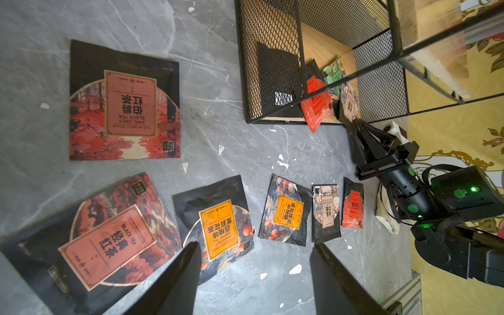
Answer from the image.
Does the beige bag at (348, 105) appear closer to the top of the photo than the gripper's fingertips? Yes
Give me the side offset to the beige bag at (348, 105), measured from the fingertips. 190 mm to the right
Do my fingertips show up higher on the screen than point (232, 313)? Yes
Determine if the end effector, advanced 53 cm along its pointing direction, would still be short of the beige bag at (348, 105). No
